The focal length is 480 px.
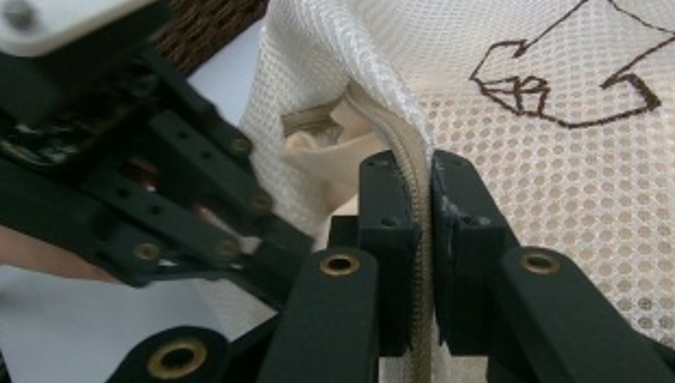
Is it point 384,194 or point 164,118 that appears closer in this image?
point 384,194

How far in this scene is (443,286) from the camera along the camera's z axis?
0.274 ft

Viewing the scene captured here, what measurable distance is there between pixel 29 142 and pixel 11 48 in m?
0.051

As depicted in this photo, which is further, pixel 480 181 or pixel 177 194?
pixel 177 194

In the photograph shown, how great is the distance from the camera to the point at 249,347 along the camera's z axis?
64mm

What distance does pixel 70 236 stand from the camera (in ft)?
0.469

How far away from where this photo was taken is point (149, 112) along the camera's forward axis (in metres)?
0.164

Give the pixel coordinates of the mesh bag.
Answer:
(630,186)

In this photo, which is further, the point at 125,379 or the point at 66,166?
the point at 66,166

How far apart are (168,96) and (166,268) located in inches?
2.36

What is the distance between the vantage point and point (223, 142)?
0.568ft

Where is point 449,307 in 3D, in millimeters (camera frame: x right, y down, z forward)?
(19, 20, 80)

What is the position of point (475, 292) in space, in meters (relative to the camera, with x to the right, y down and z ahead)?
(0.023, 0.017, 0.078)

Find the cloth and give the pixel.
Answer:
(305,144)

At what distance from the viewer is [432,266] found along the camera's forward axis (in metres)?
0.091

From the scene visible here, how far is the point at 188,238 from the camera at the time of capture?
0.488 ft

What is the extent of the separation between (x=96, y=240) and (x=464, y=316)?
10.9 centimetres

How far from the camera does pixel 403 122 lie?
0.116 meters

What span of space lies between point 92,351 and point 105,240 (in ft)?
0.605
